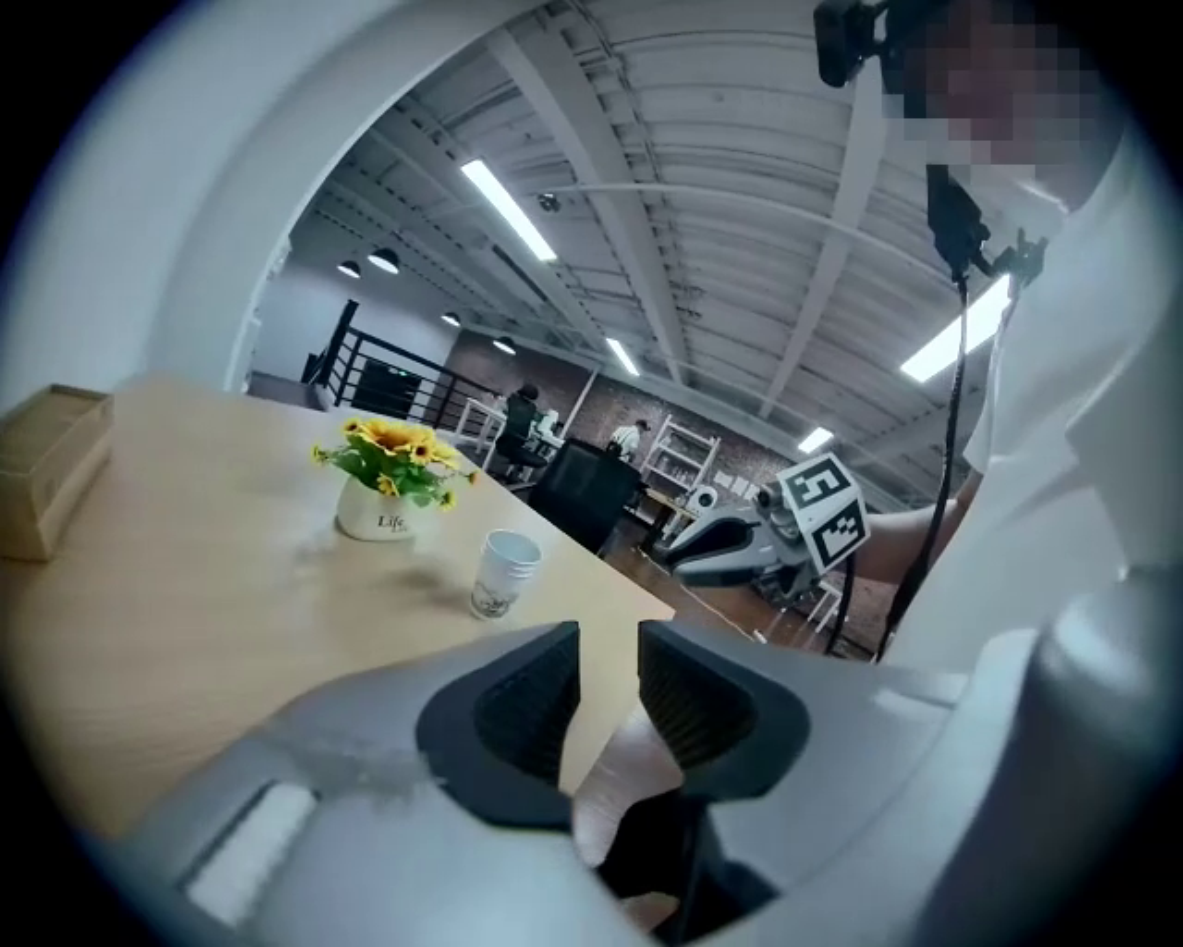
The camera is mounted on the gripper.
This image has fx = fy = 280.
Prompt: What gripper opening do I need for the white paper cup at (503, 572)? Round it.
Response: 6 cm

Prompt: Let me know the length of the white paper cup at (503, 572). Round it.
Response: 12 cm

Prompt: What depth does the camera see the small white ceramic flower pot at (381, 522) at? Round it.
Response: 33 cm

